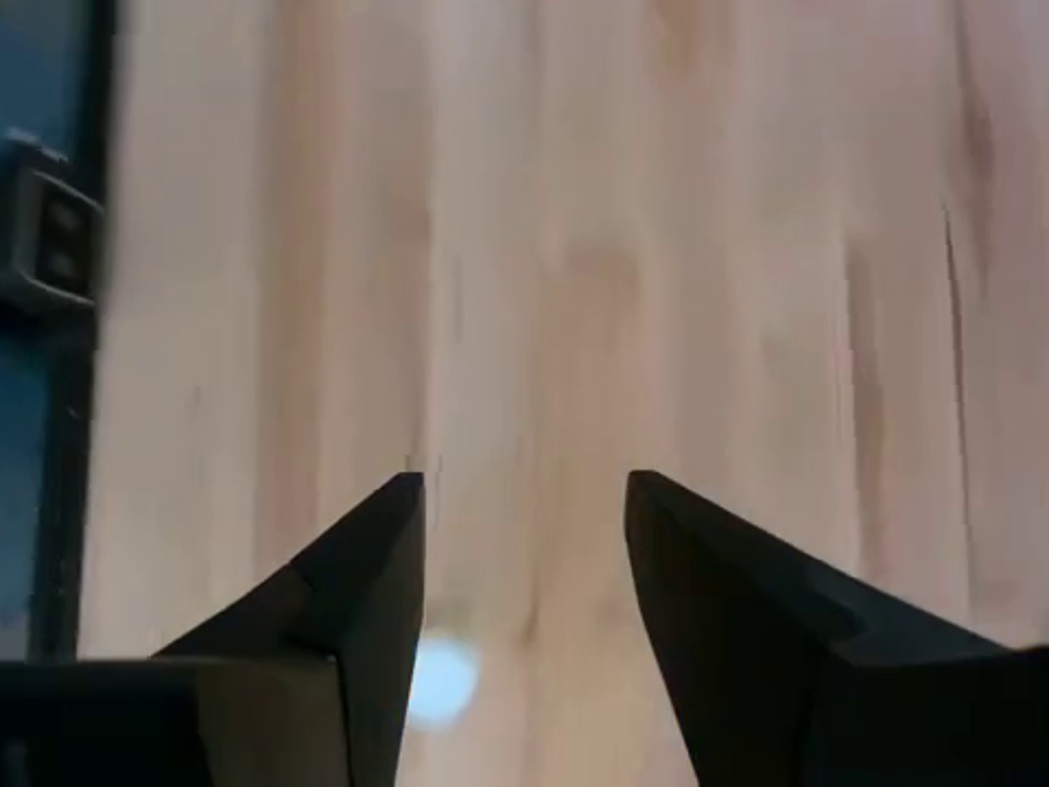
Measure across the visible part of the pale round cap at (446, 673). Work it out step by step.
Real span ≈ 3.9 cm
Edge pixels: (438, 729), (452, 632)
Span in pixels = √((452 - 438)² + (729 - 632)²) = 98 px
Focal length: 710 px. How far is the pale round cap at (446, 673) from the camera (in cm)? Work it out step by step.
Distance = focal length × real span / span in pixels = 710 × 3.9 / 98 = 28.3 cm
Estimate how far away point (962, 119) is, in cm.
30.7
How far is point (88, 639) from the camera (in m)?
0.287
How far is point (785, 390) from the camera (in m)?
0.294
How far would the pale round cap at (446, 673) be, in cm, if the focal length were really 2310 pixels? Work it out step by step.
Distance = focal length × real span / span in pixels = 2310 × 3.9 / 98 = 91.9 cm
